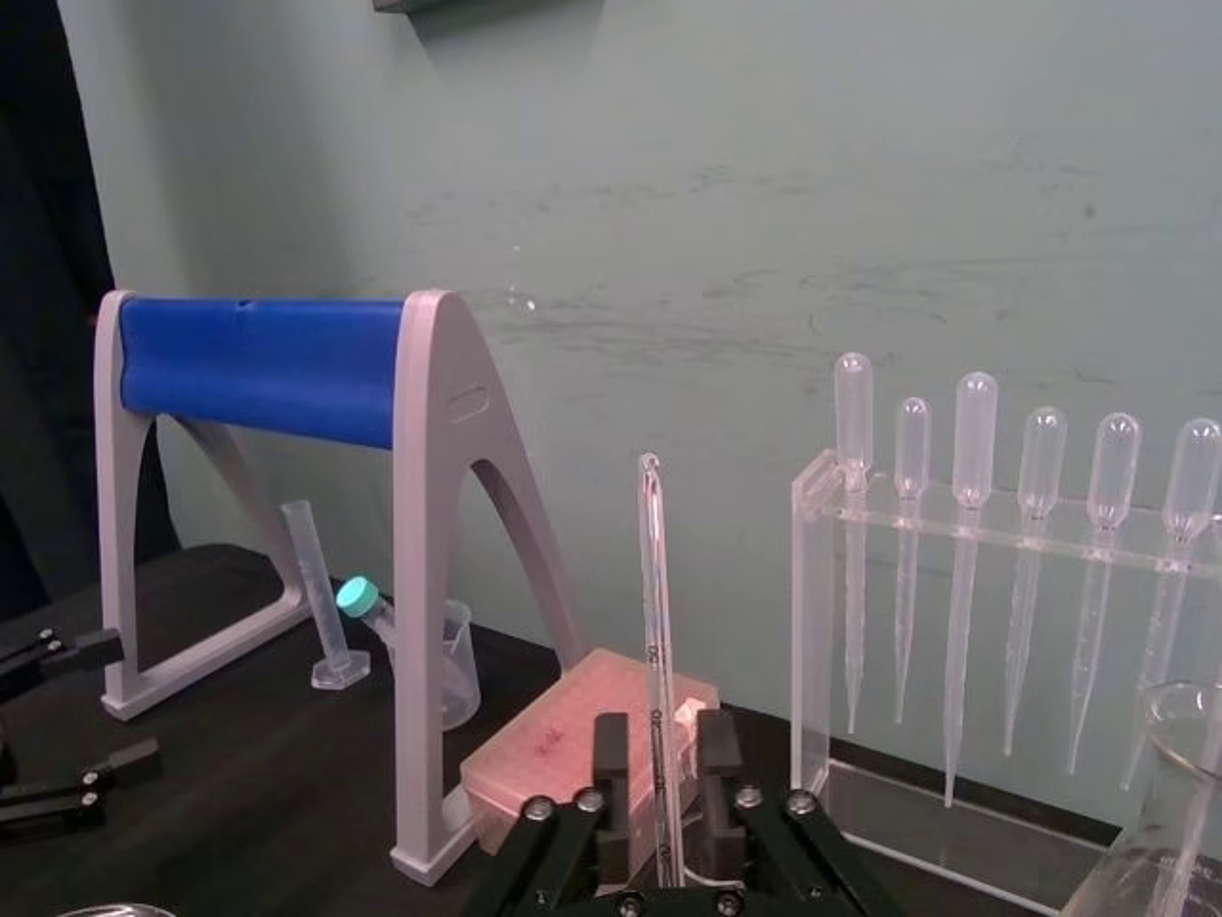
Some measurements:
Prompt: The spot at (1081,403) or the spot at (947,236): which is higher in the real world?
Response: spot at (947,236)

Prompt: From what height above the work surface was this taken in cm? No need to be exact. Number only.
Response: 32

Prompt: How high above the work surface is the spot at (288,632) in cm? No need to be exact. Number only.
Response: 0

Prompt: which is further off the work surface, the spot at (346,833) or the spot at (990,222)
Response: spot at (990,222)

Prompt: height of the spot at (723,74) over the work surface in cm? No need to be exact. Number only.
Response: 38

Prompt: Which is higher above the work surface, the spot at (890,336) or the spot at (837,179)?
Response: spot at (837,179)

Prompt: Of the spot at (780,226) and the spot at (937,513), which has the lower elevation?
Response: spot at (937,513)

